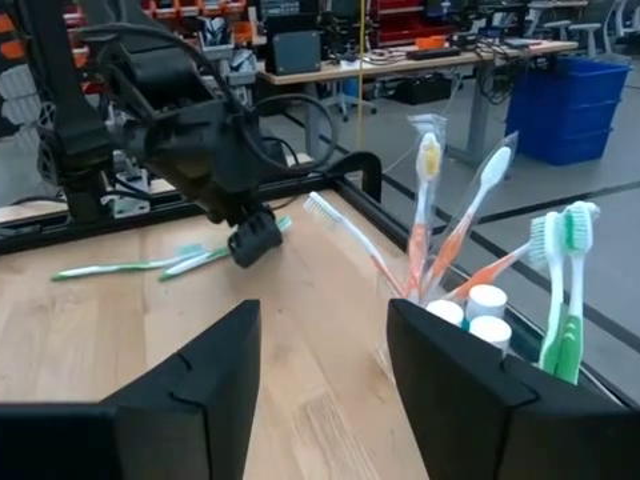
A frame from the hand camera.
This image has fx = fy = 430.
**Question:** Would telling the robot to swing its gripper rightward in the camera frame send it toward it or away from it, with respect to the green-bristled toothbrush at (580, 214)?
**Answer:** toward it

**Question:** Which direction in the picture, right or left, would the green-bristled toothbrush at (580, 214) travel if it were pushed directly toward the gripper?
**Answer:** left

**Question:** If you push the slanted orange-and-white toothbrush at (430, 155) sideways from its left side, as seen from the camera, does it move away from the gripper or toward the gripper?
**Answer:** away from the gripper

